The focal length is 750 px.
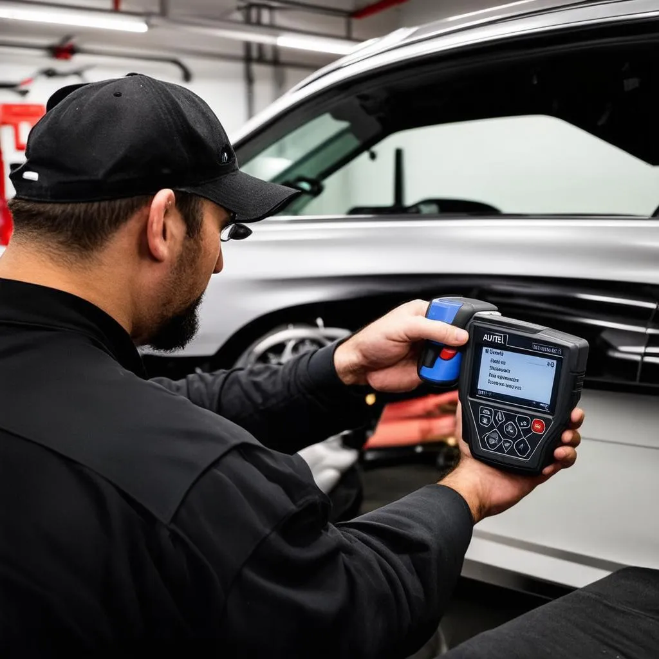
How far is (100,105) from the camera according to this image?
0.88m

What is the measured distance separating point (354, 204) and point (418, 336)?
5.31 metres

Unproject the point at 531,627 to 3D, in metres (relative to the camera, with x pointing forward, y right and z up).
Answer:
(1.16, 0.32, -0.46)

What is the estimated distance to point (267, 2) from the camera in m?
7.80

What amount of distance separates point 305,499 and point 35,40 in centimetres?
704

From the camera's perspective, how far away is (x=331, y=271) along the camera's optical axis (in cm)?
204

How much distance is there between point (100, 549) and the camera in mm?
677

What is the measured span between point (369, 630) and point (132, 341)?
0.45 m

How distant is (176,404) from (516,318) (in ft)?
3.25

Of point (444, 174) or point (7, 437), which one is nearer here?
point (7, 437)

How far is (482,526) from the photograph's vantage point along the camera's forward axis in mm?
1718

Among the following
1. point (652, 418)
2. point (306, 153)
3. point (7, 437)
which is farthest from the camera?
point (306, 153)

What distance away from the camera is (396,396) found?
4.99 ft

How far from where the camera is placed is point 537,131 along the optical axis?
2174mm

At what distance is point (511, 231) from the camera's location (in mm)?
1658

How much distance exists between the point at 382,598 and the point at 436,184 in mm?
6788

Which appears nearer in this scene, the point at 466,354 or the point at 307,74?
the point at 466,354

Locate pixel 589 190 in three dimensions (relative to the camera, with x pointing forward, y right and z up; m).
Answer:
(2.89, 1.01, 0.54)

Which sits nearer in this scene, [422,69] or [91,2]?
[422,69]

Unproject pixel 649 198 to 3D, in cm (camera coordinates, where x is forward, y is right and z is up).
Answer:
(188, 80, 33)

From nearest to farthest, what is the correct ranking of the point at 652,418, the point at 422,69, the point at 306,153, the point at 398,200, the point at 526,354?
the point at 526,354
the point at 652,418
the point at 422,69
the point at 306,153
the point at 398,200

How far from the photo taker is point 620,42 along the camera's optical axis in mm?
1564

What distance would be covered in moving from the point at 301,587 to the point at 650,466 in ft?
3.12
